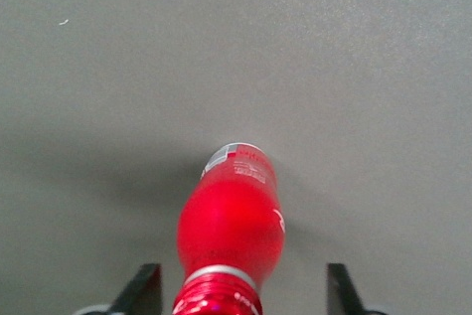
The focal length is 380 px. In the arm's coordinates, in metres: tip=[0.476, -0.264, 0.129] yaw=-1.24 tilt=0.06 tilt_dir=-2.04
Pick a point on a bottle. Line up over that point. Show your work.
Bottle: at (231, 233)
Spot straight below the gripper: (238, 278)
Error right in the picture ≈ -0.001 m
Error up in the picture ≈ 0.027 m
Picture right, in the arm's axes = (cos(yaw), sin(yaw)) = (cos(-1.24), sin(-1.24)) = (0.325, -0.946)
Picture up, in the arm's axes = (-sin(yaw), cos(yaw)) = (0.946, 0.325)
Move = error right * picture right + error up * picture up = -0.001 * (0.325, -0.946) + 0.027 * (0.946, 0.325) = (0.025, 0.010) m
Goal = tip + move = (0.476, -0.264) + (0.025, 0.010) = (0.501, -0.254) m
Distance to move = sqrt(0.025^2 + 0.010^2) = 0.027 m
Already lined up (within 0.02 m)? 0.027 >= 0.02, so no
